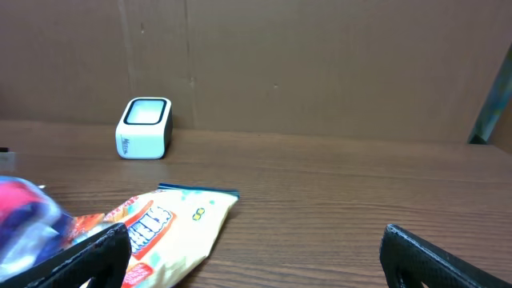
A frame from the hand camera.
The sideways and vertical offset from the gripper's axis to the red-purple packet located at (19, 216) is 21.6cm to the left and 8.8cm down.
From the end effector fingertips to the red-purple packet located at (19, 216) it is 25.9cm.
